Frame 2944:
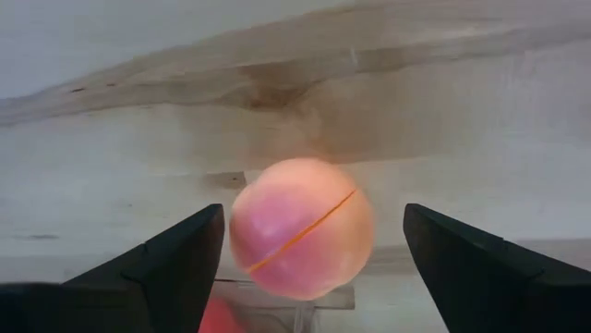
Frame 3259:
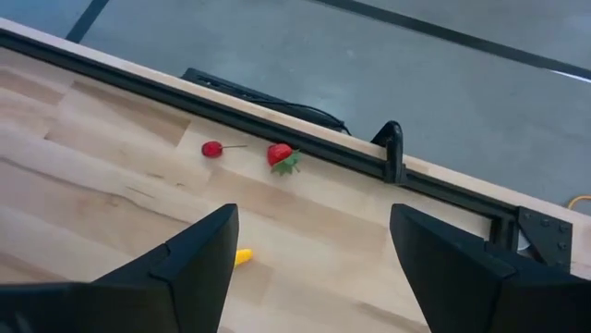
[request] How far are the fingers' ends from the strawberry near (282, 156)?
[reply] 24.7 centimetres.
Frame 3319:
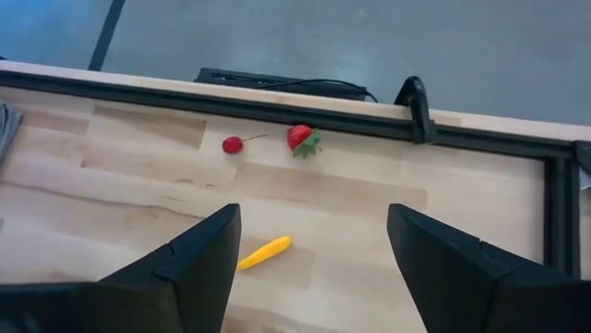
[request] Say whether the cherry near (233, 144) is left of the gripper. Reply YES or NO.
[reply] YES.
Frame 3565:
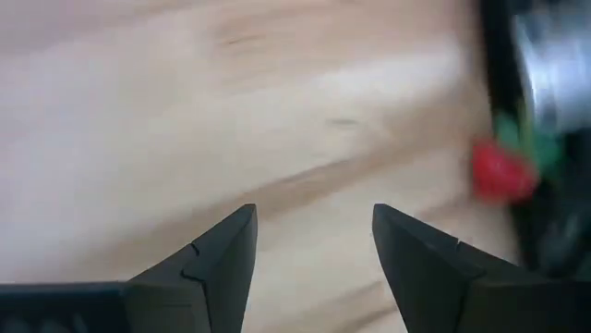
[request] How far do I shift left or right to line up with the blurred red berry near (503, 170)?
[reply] Right by 11.2 centimetres.
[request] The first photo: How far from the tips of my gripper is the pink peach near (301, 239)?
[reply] 1.8 centimetres.
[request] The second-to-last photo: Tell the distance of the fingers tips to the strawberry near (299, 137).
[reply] 23.9 centimetres.
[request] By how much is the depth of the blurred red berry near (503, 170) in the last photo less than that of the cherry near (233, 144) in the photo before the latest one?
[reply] 19.0 centimetres.
